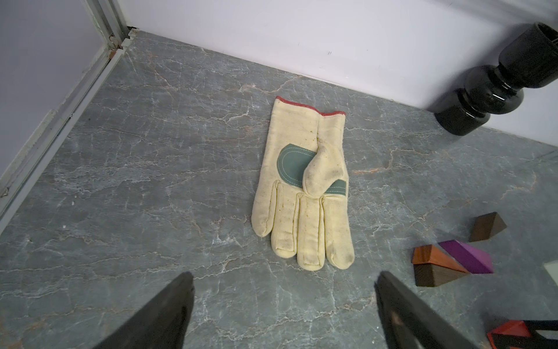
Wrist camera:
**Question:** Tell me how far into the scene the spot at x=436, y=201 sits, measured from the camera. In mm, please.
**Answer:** 347 mm

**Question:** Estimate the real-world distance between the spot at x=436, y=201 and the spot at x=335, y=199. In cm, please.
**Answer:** 20.7 cm

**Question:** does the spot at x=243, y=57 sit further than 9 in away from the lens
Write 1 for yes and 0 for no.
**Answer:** 1

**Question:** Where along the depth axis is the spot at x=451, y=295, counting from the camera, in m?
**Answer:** 0.279 m

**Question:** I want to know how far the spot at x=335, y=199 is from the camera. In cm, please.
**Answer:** 28.4 cm

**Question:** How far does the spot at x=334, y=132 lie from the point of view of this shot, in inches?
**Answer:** 13.0 in

